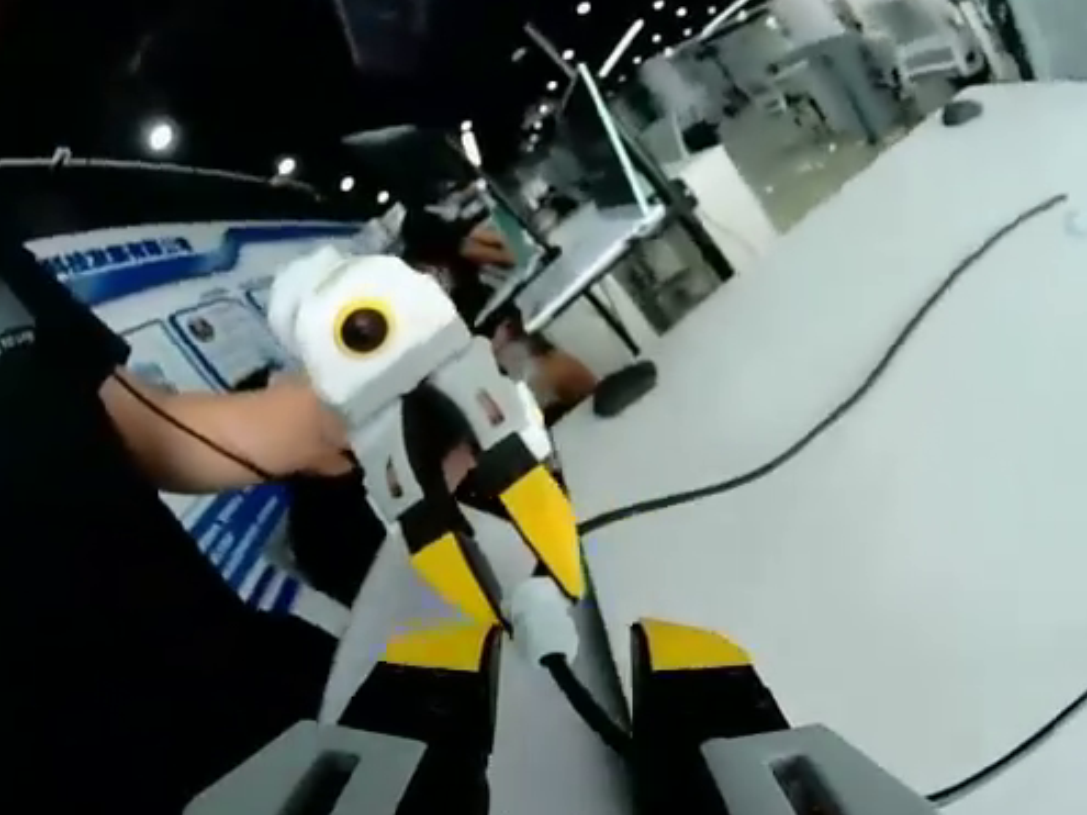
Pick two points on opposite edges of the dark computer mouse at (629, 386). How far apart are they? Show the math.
Actual span ≈ 8.6 cm
Edge pixels: (593, 404), (654, 374)
Apparent span = √((654 - 593)² + (404 - 374)²) = 68 px
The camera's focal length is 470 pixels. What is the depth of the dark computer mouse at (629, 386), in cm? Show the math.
Distance = focal length × actual span / apparent span = 470 × 8.6 / 68 = 59.4 cm
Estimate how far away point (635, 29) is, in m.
4.031
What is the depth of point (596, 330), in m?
1.906
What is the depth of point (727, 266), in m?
0.782
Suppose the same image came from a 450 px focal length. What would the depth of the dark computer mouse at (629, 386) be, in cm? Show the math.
Distance = focal length × actual span / apparent span = 450 × 8.6 / 68 = 56.9 cm
